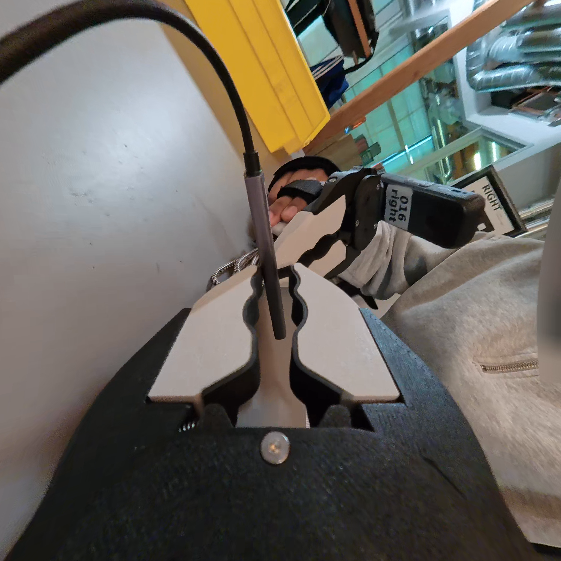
<question>Which of the spot at (247, 257) and the spot at (451, 436) is at the front, depth-wise?</question>
<answer>spot at (451, 436)</answer>
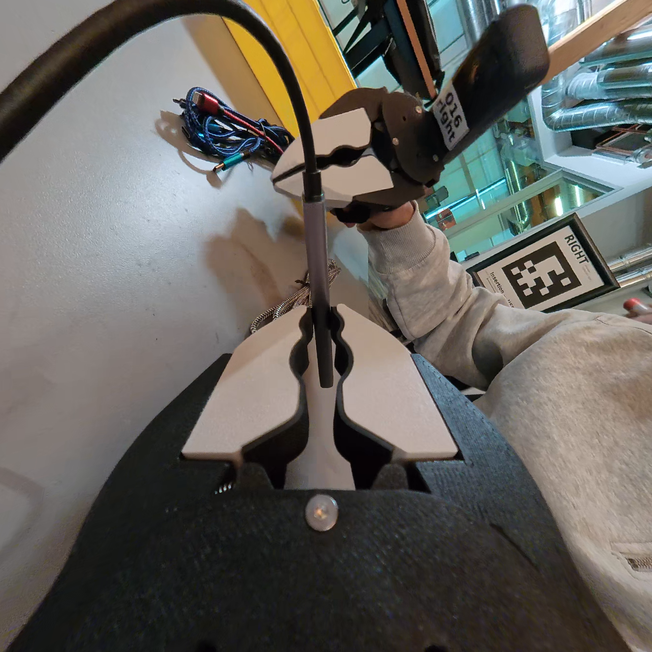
<question>Which of the dark grey hub near (315, 240) and the framed marker sign near (543, 268) is at the front, depth-wise?</question>
<answer>dark grey hub</answer>
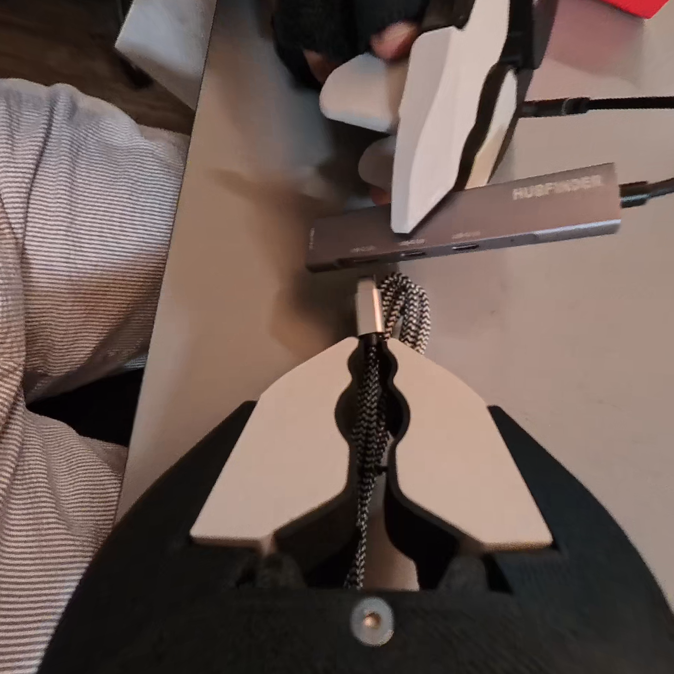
<question>Which of the spot at (420, 604) and the hub near (482, 229) is at the front, depth-wise?</question>
<answer>spot at (420, 604)</answer>
